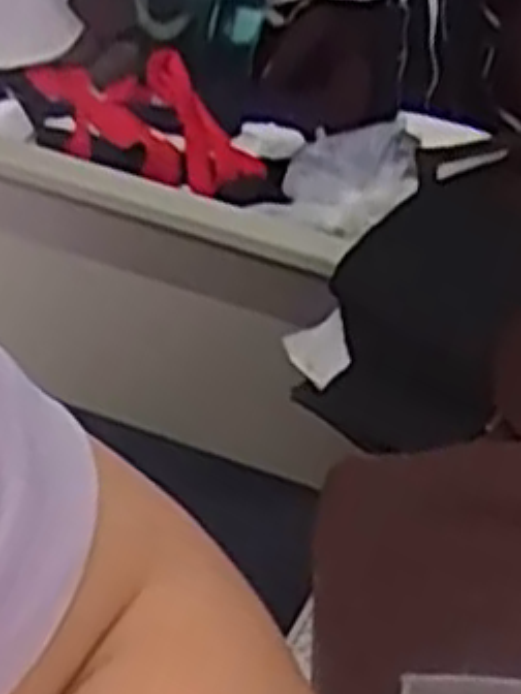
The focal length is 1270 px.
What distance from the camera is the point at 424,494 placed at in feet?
1.543

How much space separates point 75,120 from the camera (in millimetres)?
780

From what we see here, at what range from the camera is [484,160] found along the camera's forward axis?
1.986ft

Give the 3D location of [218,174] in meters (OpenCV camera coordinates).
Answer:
(-0.024, -0.098, 0.762)

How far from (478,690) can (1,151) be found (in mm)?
405

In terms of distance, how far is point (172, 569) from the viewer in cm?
29.5

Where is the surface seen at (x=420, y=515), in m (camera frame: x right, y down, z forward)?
(0.059, 0.062, 0.464)

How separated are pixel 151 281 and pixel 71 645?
1.351 feet

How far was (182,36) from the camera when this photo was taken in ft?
2.922

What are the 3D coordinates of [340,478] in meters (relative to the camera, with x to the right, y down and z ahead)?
(0.030, 0.050, 0.484)

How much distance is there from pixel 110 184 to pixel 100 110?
0.472ft

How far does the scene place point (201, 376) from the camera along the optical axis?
693 mm

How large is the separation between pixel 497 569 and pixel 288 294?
22.5 cm

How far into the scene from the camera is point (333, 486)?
1.581 feet

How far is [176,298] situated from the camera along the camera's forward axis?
2.215ft

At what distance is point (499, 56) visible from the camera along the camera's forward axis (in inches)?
36.81
